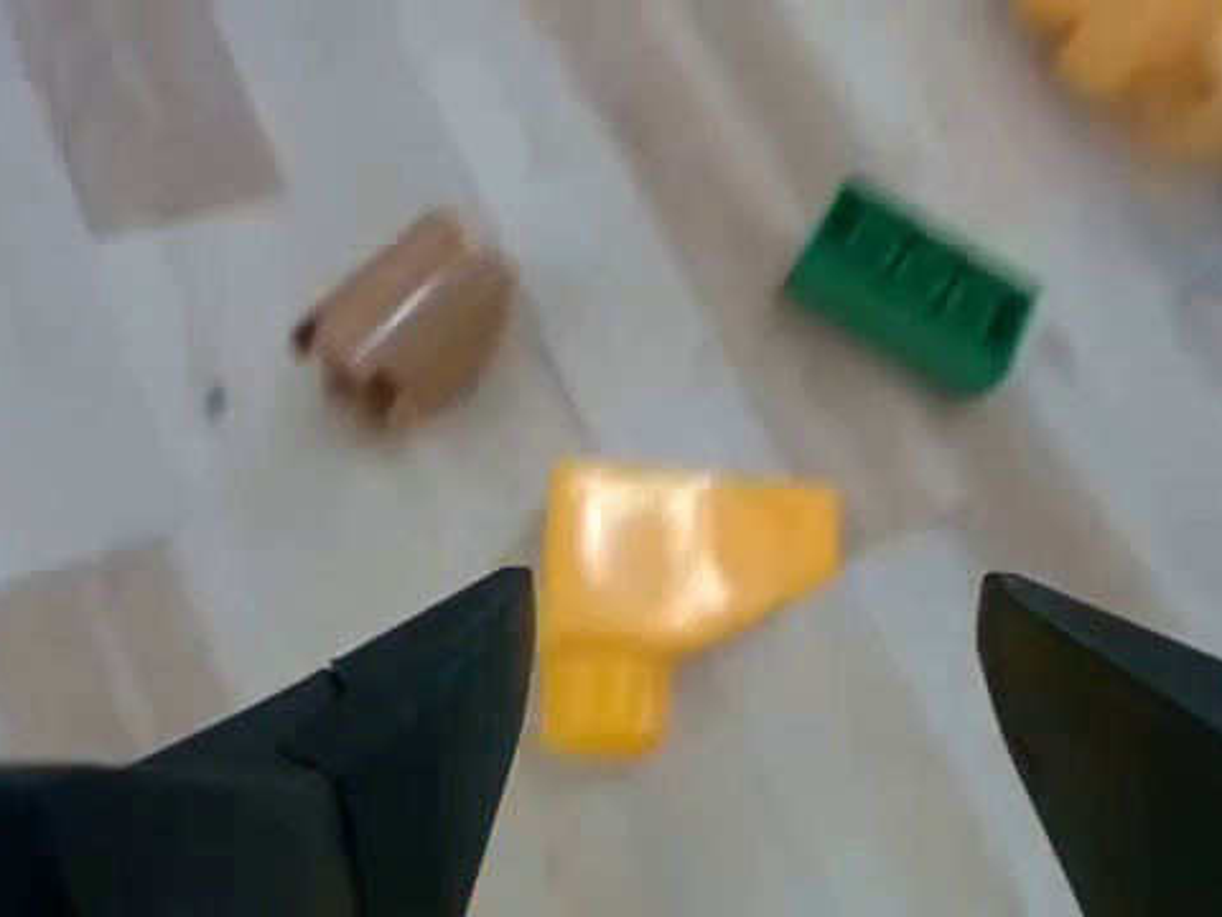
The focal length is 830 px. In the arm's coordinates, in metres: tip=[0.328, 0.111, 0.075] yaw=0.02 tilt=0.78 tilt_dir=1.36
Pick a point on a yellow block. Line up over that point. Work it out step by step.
Yellow block: at (670, 599)
Where the gripper would land: (669, 669)
Error right in the picture ≈ -0.001 m
Error up in the picture ≈ 0.013 m
Picture right, in the arm's axes = (cos(yaw), sin(yaw)) = (cos(0.02), sin(0.02)) = (1.000, 0.020)
Picture up, in the arm's axes = (-sin(yaw), cos(yaw)) = (-0.020, 1.000)
Move = error right × picture right + error up × picture up = -0.001 × (1.000, 0.020) + 0.013 × (-0.020, 1.000) = (-0.001, 0.013) m
Target = tip + move = (0.328, 0.111) + (-0.001, 0.013) = (0.327, 0.124) m
Length of the move = √((-0.001)² + 0.013²) = 0.013 m
Lined up already (within 0.02 m)? 0.013 < 0.02, so yes
